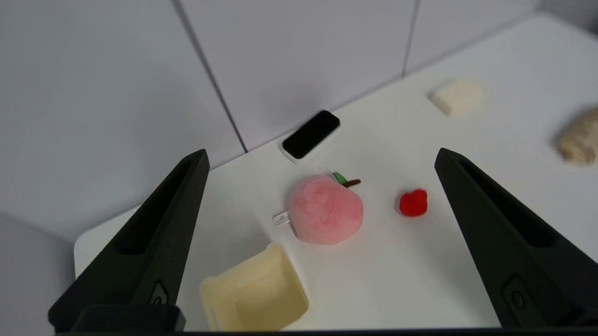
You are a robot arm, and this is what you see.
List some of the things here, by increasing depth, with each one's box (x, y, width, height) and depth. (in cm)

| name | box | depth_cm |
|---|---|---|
| cream plastic container | [199, 244, 110, 87] | 45.2 |
| pink plush peach | [289, 175, 74, 70] | 46.8 |
| red heart-shaped object | [399, 189, 28, 28] | 50.5 |
| black smartphone | [282, 110, 58, 50] | 61.2 |
| white block | [430, 80, 54, 36] | 63.3 |

